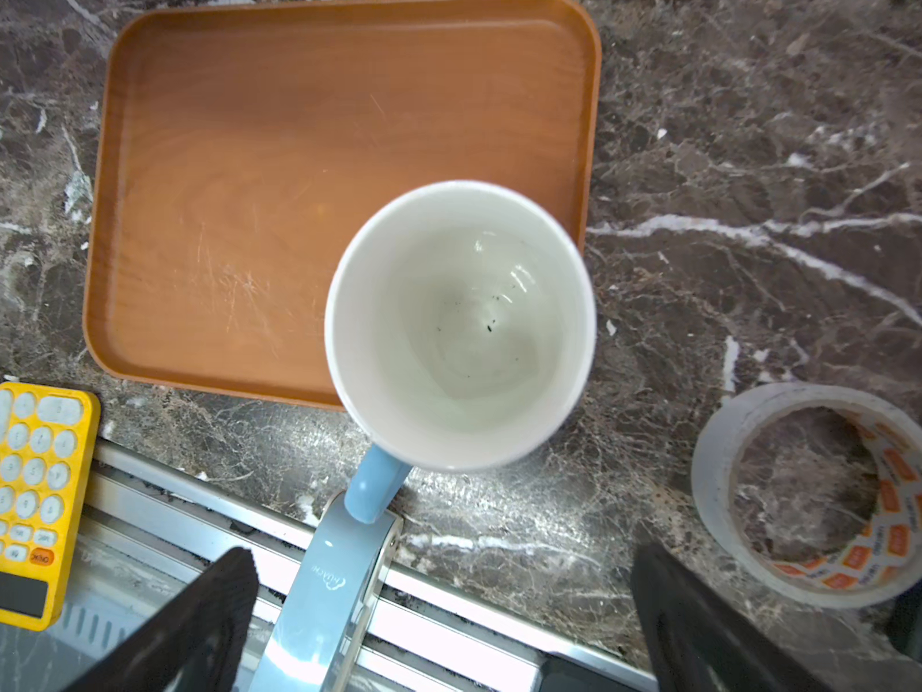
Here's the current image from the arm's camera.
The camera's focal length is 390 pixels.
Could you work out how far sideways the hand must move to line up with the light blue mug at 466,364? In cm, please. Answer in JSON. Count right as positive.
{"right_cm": 1.6}
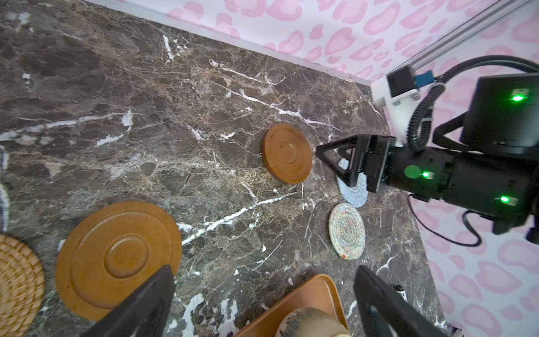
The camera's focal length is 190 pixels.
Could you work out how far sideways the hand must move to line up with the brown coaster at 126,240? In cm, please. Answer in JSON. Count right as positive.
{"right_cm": -14.7}
